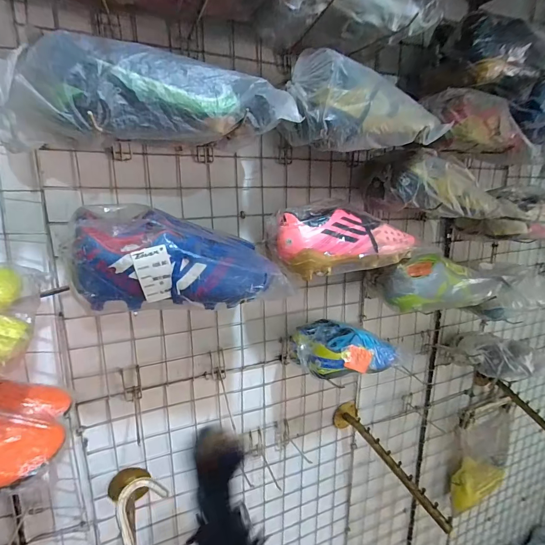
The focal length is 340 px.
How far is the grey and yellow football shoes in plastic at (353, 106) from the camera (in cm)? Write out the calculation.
Edges: (296, 103), (451, 125)
Real span ~ 23.9 cm
Apparent span = sqrt((451 - 296)**2 + (125 - 103)**2) = 157 px
Distance = focal length * real span / apparent span = 340 * 23.9 / 157 = 51.8 cm
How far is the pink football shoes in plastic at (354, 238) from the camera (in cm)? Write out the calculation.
Edges: (278, 259), (409, 234)
Real span ~ 21.9 cm
Apparent span = sqrt((409 - 278)**2 + (259 - 234)**2) = 133 px
Distance = focal length * real span / apparent span = 340 * 21.9 / 133 = 56.0 cm
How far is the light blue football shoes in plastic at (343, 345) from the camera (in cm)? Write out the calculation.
Edges: (288, 358), (390, 343)
Real span ~ 20.0 cm
Apparent span = sqrt((390 - 288)**2 + (358 - 343)**2) = 103 px
Distance = focal length * real span / apparent span = 340 * 20.0 / 103 = 66.0 cm
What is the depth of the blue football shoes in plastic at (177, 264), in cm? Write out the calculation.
Edges: (67, 271), (279, 266)
Real span ~ 29.0 cm
Apparent span = sqrt((279 - 67)**2 + (271 - 266)**2) = 212 px
Distance = focal length * real span / apparent span = 340 * 29.0 / 212 = 46.5 cm
